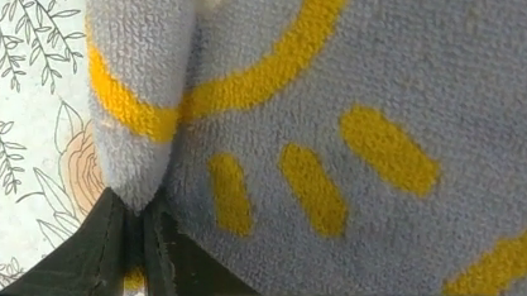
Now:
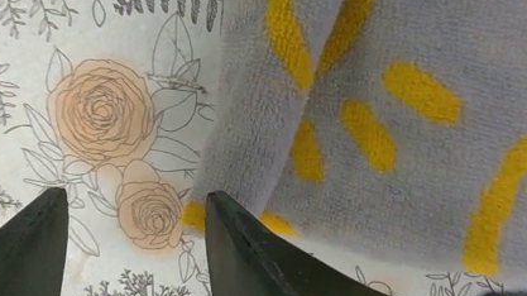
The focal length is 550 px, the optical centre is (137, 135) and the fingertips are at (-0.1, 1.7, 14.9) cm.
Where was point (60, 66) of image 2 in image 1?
[68, 122]
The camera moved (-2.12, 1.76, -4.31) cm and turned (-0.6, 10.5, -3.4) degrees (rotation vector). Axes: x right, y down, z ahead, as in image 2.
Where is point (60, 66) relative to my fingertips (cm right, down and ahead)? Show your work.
In image 1: (68, 122)
Lens distortion: small
Without the rotation = (68, 122) rotated by (0.6, -10.5, 3.4) degrees = (-37, 108)
Shift in x = -37 - 60 = -97 px
Pixels from centre = -37 - 137 = -174 px
Depth = (focal length * move right - pixels from centre * move ahead) / shift = (550 * (-2.12) - (-174) * (-4.31)) / (-97) = (-1166 - 749.94) / (-97) = -1915.94 / (-97) = 19.8 cm
Right of the camera = (x - centre x) * depth / focal length = (60 - 137) * 19.8 / 550 = -2.8 cm
Down from the camera = (y - centre y) * depth / focal length = (66 - 135) * 19.8 / 550 = -2.5 cm
Offset = (right, down, depth) - fingertips = (-2.8, -2.5, 19.8) - (-0.1, 1.7, 14.9) = (-2.7, -4.2, 4.9) cm
If I closed now, would that point be between the fingertips? no
